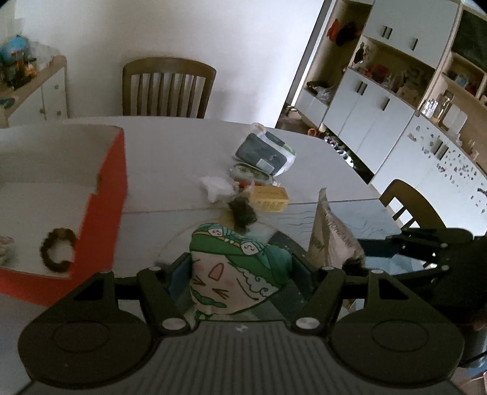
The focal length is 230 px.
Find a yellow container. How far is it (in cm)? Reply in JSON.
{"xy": [269, 198], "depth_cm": 35.1}
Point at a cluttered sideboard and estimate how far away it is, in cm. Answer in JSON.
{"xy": [396, 73], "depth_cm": 172.0}
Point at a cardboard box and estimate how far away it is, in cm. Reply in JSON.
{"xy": [63, 176], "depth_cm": 27.5}
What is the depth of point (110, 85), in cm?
88.3
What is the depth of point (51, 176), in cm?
26.8
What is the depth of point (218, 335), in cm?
5.5
